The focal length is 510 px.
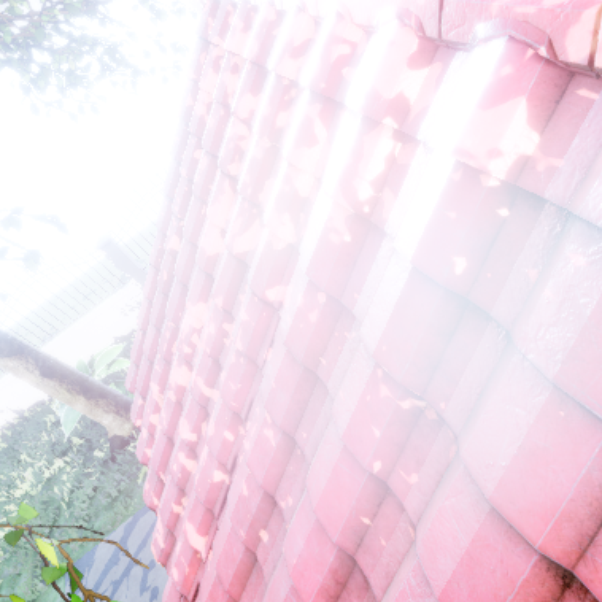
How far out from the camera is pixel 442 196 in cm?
169

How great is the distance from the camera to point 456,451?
1733mm

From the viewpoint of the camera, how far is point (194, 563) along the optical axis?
4.02 metres

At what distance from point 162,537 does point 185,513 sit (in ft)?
2.54

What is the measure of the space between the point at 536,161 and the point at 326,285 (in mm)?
1154

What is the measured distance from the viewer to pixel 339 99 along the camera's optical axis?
2.45 m

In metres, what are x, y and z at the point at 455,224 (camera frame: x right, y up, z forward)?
(0.52, 0.26, 1.65)

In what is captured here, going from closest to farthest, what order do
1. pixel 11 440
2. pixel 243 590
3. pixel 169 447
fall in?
pixel 243 590 → pixel 169 447 → pixel 11 440

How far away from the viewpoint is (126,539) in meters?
9.64

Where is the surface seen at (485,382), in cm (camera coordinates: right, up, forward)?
(59, -25, 161)

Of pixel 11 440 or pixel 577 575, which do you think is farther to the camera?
pixel 11 440

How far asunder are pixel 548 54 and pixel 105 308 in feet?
41.4

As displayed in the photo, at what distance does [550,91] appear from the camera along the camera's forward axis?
139 cm

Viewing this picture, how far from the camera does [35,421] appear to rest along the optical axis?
43.1ft

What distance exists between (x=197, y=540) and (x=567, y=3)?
3.91 meters

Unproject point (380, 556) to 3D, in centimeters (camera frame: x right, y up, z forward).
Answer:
(32, -97, 209)

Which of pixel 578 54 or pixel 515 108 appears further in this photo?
pixel 515 108

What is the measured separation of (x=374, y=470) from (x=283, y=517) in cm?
96

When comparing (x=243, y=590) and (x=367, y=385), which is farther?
(x=243, y=590)

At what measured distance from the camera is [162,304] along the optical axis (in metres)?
5.35

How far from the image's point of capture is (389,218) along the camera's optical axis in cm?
208

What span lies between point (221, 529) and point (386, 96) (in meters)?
2.80

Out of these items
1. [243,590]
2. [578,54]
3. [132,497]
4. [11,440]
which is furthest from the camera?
[11,440]
